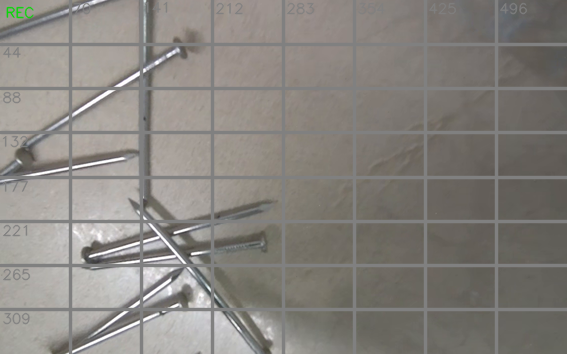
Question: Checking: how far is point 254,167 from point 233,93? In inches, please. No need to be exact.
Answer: 1 in

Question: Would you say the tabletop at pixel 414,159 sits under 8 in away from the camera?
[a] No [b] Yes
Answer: [b] Yes

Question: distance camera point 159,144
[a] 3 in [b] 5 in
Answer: [b] 5 in

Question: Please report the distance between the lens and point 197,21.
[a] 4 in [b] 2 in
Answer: [a] 4 in

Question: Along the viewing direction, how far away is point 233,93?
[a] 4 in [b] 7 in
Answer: [a] 4 in

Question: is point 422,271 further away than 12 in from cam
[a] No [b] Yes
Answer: [a] No

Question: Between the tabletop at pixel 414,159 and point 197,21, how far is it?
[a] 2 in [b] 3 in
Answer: [b] 3 in

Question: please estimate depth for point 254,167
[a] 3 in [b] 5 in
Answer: [b] 5 in

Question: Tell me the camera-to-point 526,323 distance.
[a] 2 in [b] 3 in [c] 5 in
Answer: [c] 5 in

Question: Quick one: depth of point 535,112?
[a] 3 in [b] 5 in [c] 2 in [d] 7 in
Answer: [b] 5 in

